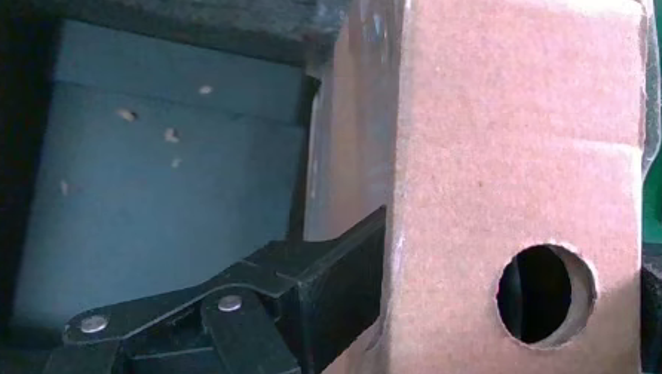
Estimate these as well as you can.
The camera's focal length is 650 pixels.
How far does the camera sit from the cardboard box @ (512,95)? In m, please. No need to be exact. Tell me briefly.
0.12 m.
